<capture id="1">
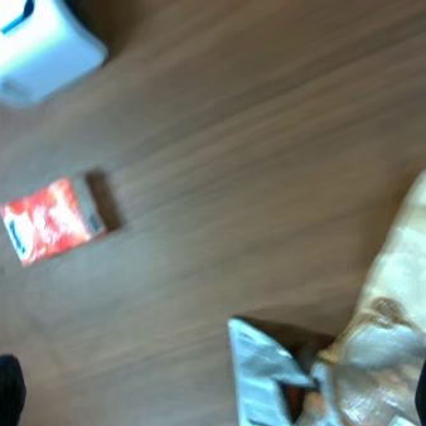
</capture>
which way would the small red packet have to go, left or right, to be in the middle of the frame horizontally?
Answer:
right
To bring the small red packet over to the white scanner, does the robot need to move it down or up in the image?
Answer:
up
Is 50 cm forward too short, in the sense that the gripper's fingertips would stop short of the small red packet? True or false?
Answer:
False.
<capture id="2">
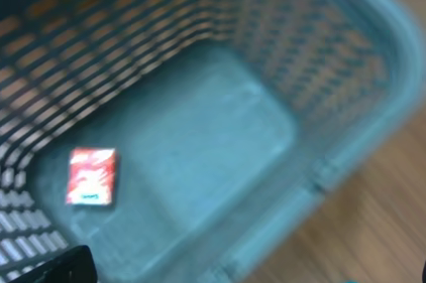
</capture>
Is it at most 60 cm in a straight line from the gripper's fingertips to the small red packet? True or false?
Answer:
True.
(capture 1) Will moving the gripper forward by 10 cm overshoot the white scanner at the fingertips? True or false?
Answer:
False.
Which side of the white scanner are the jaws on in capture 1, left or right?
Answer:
right
